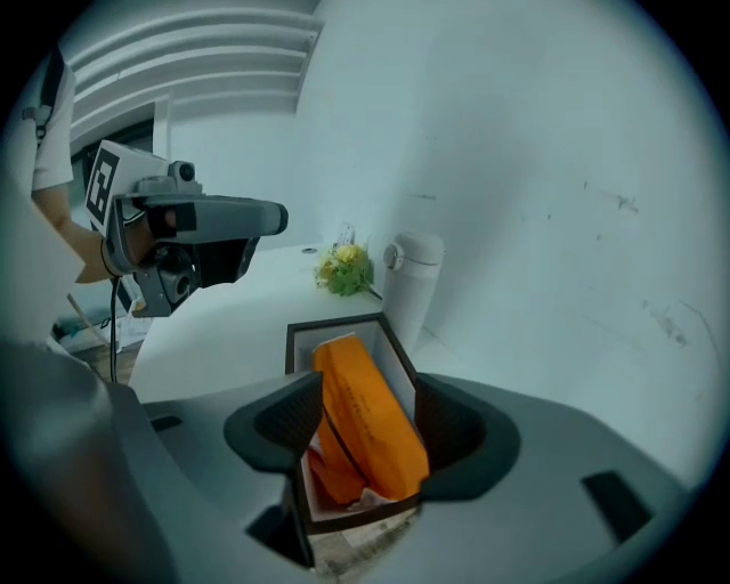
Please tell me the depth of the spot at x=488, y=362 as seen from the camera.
About 8.9 inches.
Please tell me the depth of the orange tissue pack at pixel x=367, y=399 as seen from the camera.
About 5.1 inches.
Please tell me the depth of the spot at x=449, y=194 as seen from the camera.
About 9.0 inches.
